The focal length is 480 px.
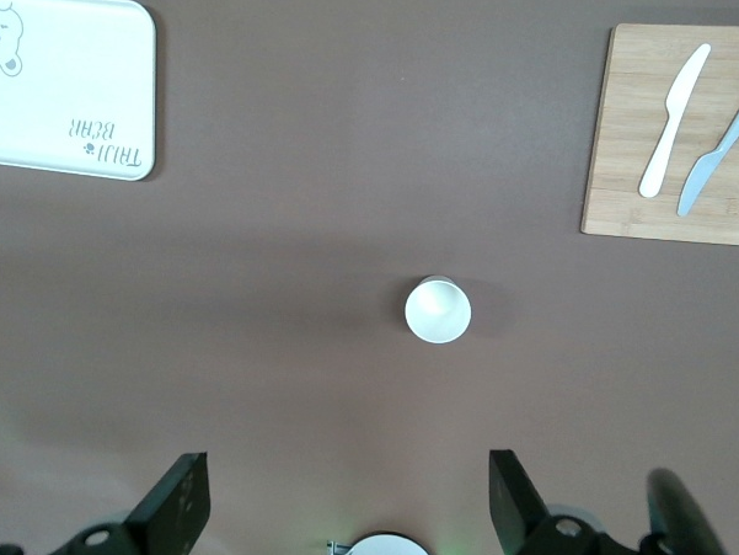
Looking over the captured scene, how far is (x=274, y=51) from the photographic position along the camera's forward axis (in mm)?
594

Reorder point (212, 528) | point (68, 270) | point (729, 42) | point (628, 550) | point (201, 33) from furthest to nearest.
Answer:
point (212, 528) > point (68, 270) > point (201, 33) > point (729, 42) > point (628, 550)

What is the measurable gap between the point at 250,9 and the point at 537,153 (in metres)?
0.395

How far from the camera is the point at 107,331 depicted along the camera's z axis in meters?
0.704

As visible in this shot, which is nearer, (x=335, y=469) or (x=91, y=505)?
(x=335, y=469)

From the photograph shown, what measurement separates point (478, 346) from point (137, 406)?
52.0 centimetres

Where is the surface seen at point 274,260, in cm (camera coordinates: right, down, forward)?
(-12.8, -2.3, 65.0)

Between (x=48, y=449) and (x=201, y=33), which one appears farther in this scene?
(x=48, y=449)

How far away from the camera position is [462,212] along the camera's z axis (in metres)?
0.606

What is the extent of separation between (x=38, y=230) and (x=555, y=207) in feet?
2.330

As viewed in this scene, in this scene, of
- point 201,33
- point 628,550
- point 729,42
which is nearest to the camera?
point 628,550

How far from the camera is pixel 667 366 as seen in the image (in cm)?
61.3

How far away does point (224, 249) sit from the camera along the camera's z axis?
2.151 feet

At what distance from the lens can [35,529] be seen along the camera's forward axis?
0.801 m

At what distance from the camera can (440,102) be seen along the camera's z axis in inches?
22.92

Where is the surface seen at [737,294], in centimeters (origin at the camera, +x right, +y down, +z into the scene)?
(46.3, 2.2, 58.3)

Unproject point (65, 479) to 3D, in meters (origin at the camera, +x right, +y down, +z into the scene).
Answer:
(-0.493, 0.328, 0.771)

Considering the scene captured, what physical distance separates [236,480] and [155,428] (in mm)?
148

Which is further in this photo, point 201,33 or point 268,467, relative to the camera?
point 268,467

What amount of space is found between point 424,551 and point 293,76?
0.703 m

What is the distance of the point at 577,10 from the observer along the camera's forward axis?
542 millimetres

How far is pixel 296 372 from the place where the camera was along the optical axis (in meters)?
0.681

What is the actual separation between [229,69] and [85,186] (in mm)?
260
